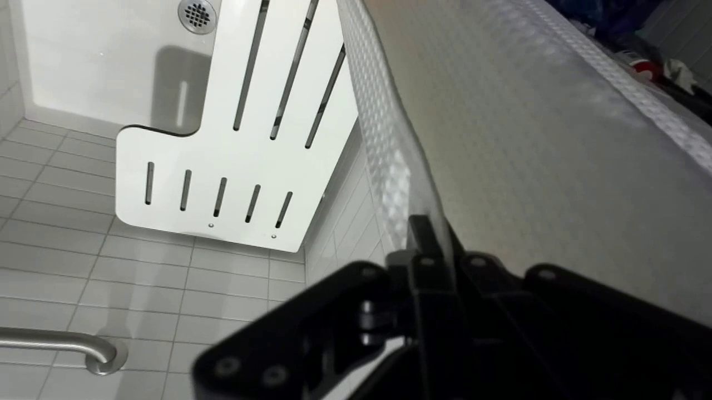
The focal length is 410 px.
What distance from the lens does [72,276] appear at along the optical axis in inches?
42.35

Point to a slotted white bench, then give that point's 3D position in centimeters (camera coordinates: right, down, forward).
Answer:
[222, 155], at (-34.0, -11.5, 103.8)

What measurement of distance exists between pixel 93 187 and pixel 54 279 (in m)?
0.380

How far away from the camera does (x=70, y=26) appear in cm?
129.5

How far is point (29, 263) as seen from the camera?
106.9 centimetres

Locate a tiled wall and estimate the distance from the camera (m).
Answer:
[149,271], 1.162 m

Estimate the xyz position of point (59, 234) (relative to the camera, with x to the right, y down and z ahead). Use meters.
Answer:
(-0.844, 0.098, 1.159)

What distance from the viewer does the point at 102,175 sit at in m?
1.386

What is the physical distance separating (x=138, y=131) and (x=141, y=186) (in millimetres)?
178

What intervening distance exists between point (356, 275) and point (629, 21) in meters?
1.737

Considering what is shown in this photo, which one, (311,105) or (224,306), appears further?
(224,306)

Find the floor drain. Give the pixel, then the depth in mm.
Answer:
[197, 15], 1309 mm

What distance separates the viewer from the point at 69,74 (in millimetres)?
1400

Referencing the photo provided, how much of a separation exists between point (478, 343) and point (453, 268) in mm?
37

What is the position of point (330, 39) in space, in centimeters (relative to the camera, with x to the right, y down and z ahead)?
(-5.5, -34.3, 87.0)

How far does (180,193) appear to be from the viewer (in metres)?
1.111

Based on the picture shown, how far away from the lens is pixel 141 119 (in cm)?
153.2

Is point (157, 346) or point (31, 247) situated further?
point (31, 247)

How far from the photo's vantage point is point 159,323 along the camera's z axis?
3.480 feet

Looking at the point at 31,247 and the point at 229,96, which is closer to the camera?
the point at 229,96
